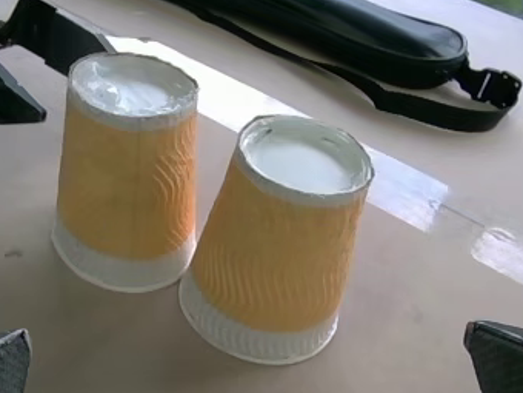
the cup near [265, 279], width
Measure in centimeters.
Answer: 6.4 cm
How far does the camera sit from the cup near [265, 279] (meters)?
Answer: 0.254 m
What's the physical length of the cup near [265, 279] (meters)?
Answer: 0.105 m
